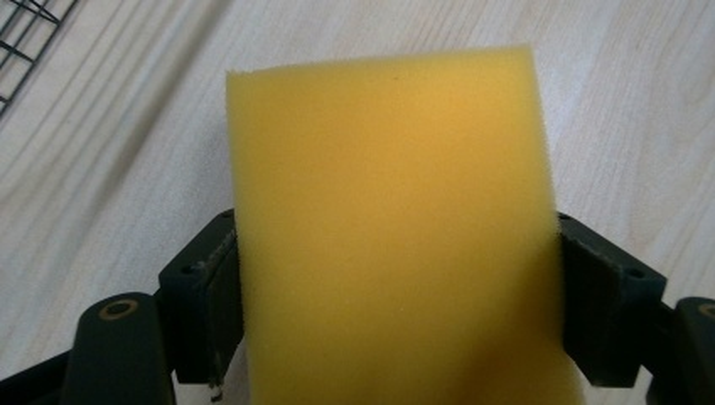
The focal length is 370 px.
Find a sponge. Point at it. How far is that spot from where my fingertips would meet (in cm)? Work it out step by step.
Where the fingertips would meet: at (388, 226), depth ≈ 11.4 cm
Sponge: at (392, 228), depth ≈ 7.6 cm
Ahead = object depth − fingertip depth = 7.6 − 11.4 = -3.8 cm
Right of the fingertips ≈ -0.2 cm
Down from the fingertips ≈ -0.2 cm
Distance = √(ahead² + right² + down²) = √((-3.8)² + (-0.2)² + (-0.2)²) = 3.8 cm
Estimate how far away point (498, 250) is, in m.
0.077
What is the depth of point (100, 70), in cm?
10.7
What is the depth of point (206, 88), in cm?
10.9
